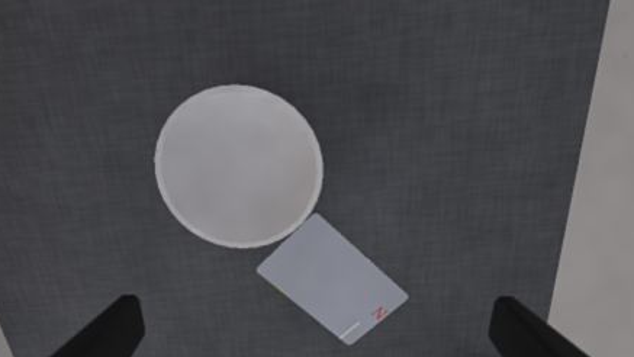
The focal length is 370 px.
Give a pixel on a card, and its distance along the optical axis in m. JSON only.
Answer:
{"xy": [331, 280], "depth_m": 0.228}

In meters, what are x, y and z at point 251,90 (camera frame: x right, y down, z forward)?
(-0.030, -0.039, 0.167)

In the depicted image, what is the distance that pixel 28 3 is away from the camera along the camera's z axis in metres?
0.18

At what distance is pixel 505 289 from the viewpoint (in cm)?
23.9

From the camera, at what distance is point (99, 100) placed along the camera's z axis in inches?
7.49

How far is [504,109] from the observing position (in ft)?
0.68

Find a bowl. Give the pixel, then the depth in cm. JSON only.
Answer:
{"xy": [238, 166], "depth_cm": 20.1}

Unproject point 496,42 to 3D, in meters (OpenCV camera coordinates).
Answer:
(0.090, -0.068, 0.197)

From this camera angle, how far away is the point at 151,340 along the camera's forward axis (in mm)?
233

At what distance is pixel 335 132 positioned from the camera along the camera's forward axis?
204 mm

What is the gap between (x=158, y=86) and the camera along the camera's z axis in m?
0.19

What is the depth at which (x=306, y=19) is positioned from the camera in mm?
187
